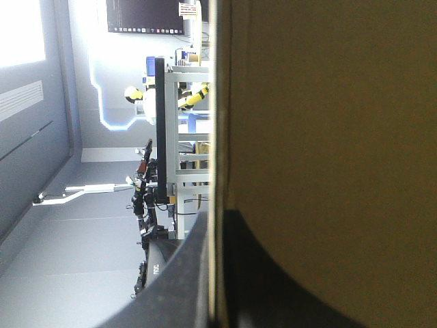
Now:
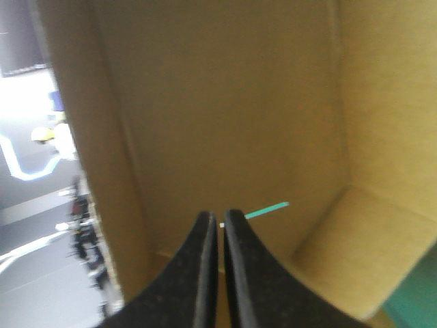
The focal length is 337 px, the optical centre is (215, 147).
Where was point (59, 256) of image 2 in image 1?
[118, 204]
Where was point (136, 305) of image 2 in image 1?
on the gripper
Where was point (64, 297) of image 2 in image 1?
[112, 242]
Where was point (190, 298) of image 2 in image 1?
on the gripper
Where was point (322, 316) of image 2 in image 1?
on the gripper
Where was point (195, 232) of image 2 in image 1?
on the gripper
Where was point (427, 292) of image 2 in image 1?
out of view
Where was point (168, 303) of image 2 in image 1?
on the gripper
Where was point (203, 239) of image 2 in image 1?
on the gripper
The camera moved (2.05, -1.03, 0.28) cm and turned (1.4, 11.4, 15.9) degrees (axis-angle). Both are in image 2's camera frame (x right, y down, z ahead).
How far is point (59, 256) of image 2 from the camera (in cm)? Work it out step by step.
Same point in image 1: (118, 204)
Lens distortion: small
Corrected for the turn = (118, 204) rotated by (-1.4, -11.4, -15.9) degrees = (63, 253)
Parallax in x = 63 − 59 = 4 px, too small to triangulate
Depth by eye ≈ 308.6 cm
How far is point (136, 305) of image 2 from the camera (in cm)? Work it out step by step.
Same point in image 1: it moves with the camera, so can't triangulate
Depth by eye ≈ 6.6 cm
